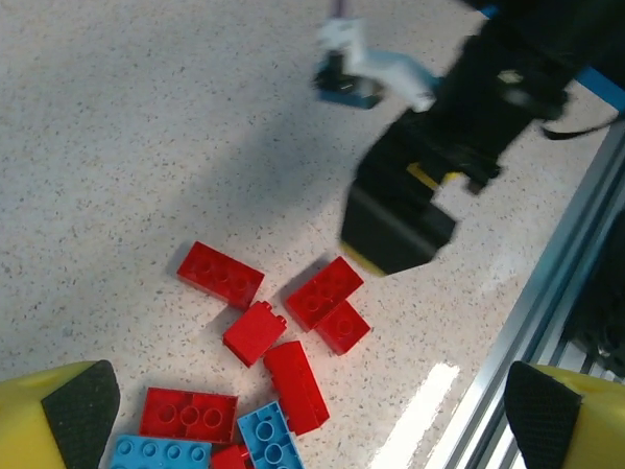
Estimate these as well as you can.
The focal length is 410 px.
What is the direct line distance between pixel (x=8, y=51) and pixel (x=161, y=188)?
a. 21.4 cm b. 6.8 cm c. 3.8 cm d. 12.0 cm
a

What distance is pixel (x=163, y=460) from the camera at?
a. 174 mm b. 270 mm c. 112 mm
b

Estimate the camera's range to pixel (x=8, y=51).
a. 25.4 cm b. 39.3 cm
b

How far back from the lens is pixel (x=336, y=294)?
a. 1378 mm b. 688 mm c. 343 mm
c

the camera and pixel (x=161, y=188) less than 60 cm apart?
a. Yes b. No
a

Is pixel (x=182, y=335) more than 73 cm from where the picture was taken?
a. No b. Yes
a

